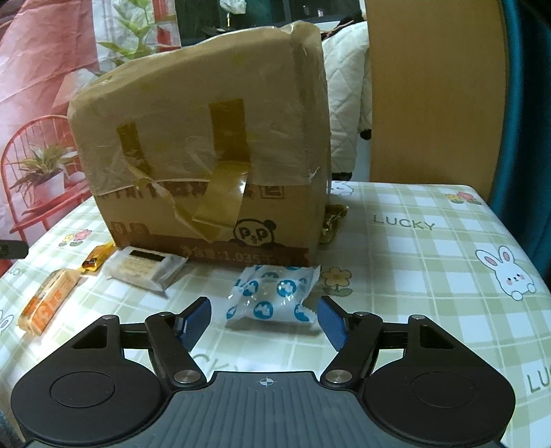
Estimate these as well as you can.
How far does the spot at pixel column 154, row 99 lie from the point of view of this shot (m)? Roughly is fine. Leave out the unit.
0.18
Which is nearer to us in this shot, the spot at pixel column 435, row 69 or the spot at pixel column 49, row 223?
spot at pixel column 435, row 69
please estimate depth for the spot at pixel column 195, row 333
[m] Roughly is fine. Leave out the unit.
0.10
